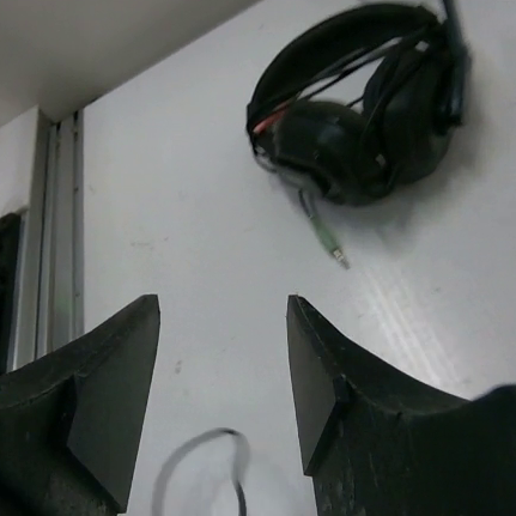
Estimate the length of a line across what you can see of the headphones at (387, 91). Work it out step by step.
Real size ≈ 15.6 cm
Endpoints: (257, 159), (467, 50)
Apparent size = √((467 - 257)² + (159 - 50)²) = 237 px
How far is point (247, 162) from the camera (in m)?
0.410
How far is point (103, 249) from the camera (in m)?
0.435
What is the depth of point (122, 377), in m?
0.103
